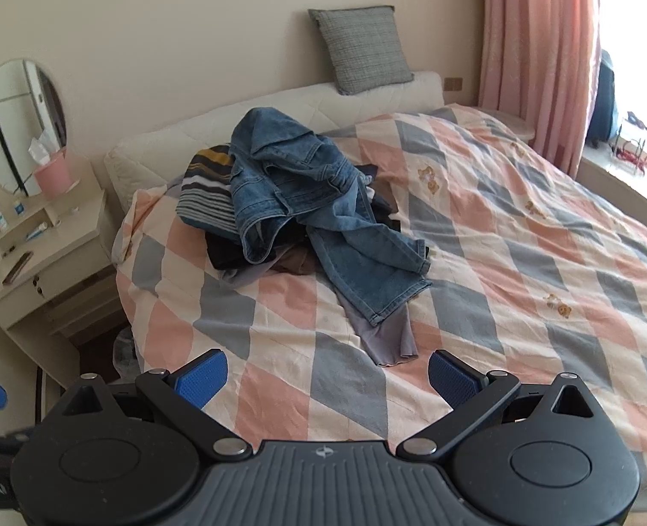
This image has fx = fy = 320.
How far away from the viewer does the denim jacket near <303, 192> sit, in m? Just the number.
0.586
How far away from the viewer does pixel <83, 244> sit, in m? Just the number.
0.765
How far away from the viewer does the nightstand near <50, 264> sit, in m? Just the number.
0.725
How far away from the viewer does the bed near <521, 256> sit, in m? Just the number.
0.650
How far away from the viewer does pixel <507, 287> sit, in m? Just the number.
0.590
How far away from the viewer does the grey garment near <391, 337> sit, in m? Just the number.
0.552
